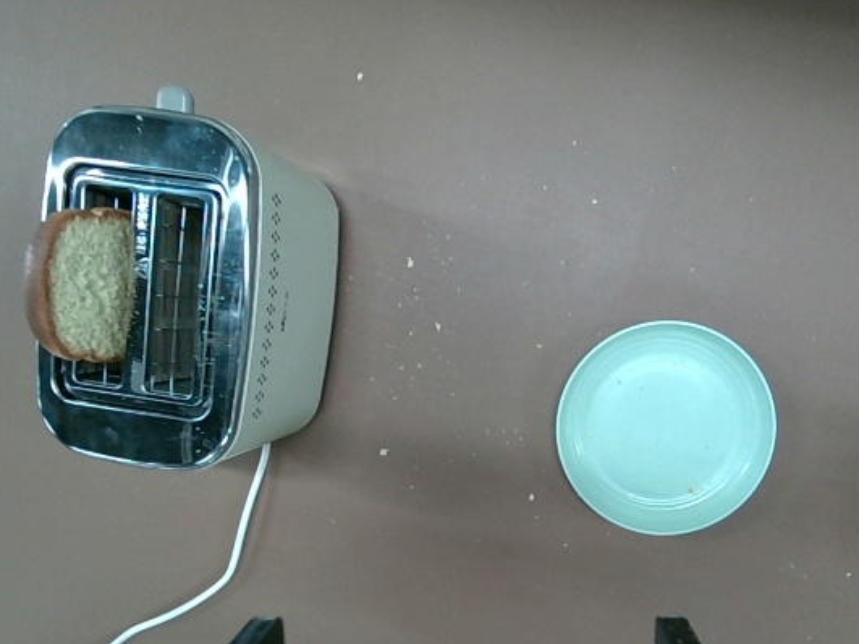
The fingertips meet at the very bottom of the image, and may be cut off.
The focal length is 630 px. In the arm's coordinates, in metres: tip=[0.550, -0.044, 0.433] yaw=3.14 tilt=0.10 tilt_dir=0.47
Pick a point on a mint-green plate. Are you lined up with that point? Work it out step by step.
Mint-green plate: pixel (665, 415)
Spot straight below the gripper: (543, 396)
Gap right in the picture ≈ 0.113 m
Gap up in the picture ≈ -0.018 m
Picture right, in the arm's axes = (cos(yaw), sin(yaw)) = (cos(3.14), sin(3.14)) = (-1.000, 0.002)
Picture up, in the arm's axes = (-sin(yaw), cos(yaw)) = (-0.002, -1.000)
Move = gap right × picture right + gap up × picture up = 0.113 × (-1.000, 0.002) + (-0.018) × (-0.002, -1.000) = (-0.113, 0.018) m
New position = tip + move = (0.550, -0.044) + (-0.113, 0.018) = (0.437, -0.026) m
Length of the move = √((-0.113)² + 0.018²) = 0.114 m
Lined up (within 0.02 m)? 0.114 ≥ 0.02, so no
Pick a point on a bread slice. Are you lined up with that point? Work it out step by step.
Bread slice: pixel (80, 261)
Spot straight below the gripper: (543, 396)
Gap right in the picture ≈ -0.295 m
Gap up in the picture ≈ 0.123 m
Picture right, in the arm's axes = (cos(yaw), sin(yaw)) = (cos(3.14), sin(3.14)) = (-1.000, 0.002)
Picture up, in the arm's axes = (-sin(yaw), cos(yaw)) = (-0.002, -1.000)
Move = gap right × picture right + gap up × picture up = -0.295 × (-1.000, 0.002) + 0.123 × (-0.002, -1.000) = (0.295, -0.124) m
New position = tip + move = (0.550, -0.044) + (0.295, -0.124) = (0.845, -0.168) m
Length of the move = √(0.295² + (-0.124)²) = 0.320 m
Lined up (within 0.02 m)? 0.320 ≥ 0.02, so no
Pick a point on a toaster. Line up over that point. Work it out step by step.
Toaster: pixel (220, 374)
Spot straight below the gripper: (543, 396)
Gap right in the picture ≈ -0.215 m
Gap up in the picture ≈ 0.044 m
Picture right, in the arm's axes = (cos(yaw), sin(yaw)) = (cos(3.14), sin(3.14)) = (-1.000, 0.002)
Picture up, in the arm's axes = (-sin(yaw), cos(yaw)) = (-0.002, -1.000)
Move = gap right × picture right + gap up × picture up = -0.215 × (-1.000, 0.002) + 0.044 × (-0.002, -1.000) = (0.215, -0.044) m
New position = tip + move = (0.550, -0.044) + (0.215, -0.044) = (0.765, -0.088) m
Length of the move = √(0.215² + (-0.044)²) = 0.219 m
Lined up before the move (within 0.02 m)? 0.219 ≥ 0.02, so no
